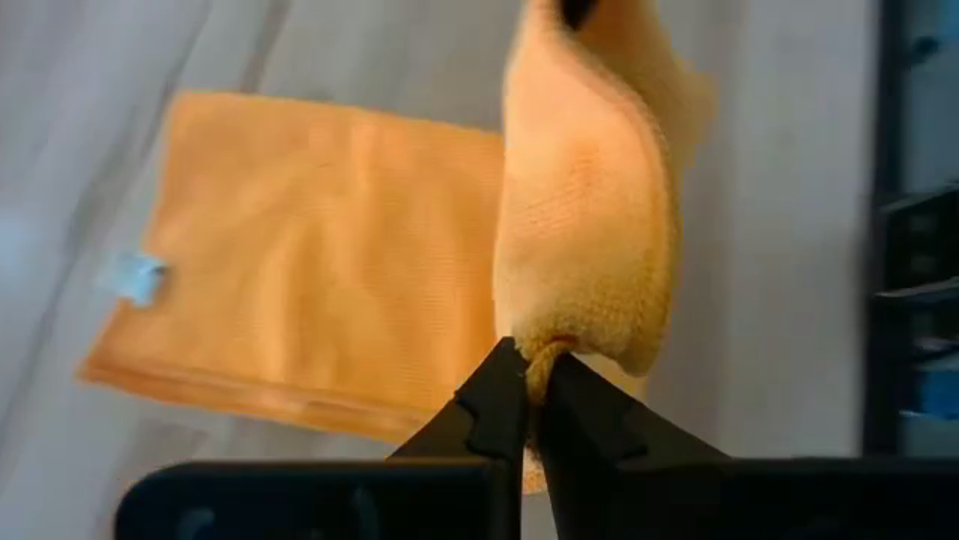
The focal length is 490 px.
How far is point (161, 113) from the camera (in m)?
0.25
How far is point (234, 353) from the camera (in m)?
0.22
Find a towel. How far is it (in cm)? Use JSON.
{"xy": [370, 239], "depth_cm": 23.3}
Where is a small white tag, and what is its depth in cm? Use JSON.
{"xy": [135, 276], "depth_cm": 22.8}
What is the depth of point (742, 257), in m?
0.23
